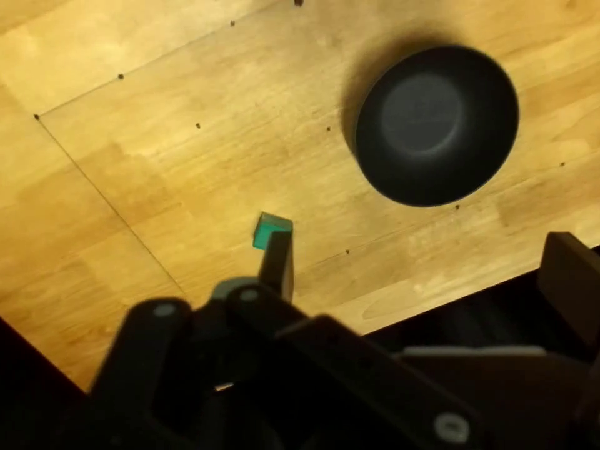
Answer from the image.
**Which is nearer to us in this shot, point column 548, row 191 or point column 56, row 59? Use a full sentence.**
Of point column 548, row 191 and point column 56, row 59, the one in front from the camera's view is point column 56, row 59.

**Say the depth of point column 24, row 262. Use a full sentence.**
The distance between the lens and point column 24, row 262 is 60.8 cm.

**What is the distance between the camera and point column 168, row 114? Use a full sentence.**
Point column 168, row 114 sits 52.5 cm from the camera.

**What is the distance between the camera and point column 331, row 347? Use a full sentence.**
Point column 331, row 347 is at a depth of 8.7 cm.

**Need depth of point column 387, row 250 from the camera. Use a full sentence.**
From the lens, point column 387, row 250 is about 60.9 cm away.

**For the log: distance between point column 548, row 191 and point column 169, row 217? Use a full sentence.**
Point column 169, row 217 lies at a distance from point column 548, row 191 of about 48.6 cm.

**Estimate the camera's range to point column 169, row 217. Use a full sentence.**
Point column 169, row 217 has a depth from the camera of 58.1 cm.

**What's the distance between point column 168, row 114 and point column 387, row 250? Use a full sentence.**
The actual distance between point column 168, row 114 and point column 387, row 250 is close to 31.7 cm.

